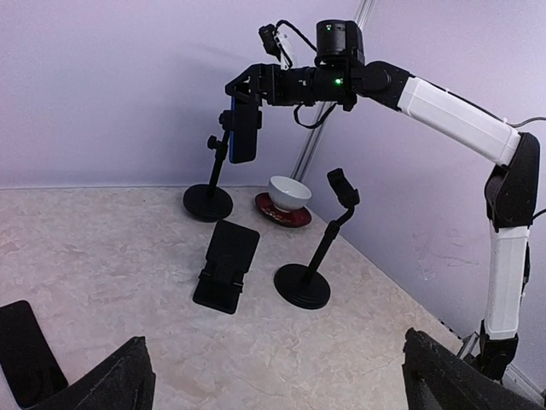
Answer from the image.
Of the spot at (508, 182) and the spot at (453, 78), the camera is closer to the spot at (508, 182).
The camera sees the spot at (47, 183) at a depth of 54.7 centimeters.
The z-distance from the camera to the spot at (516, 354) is 50.1 centimeters.
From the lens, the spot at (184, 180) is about 78.2 centimeters away.
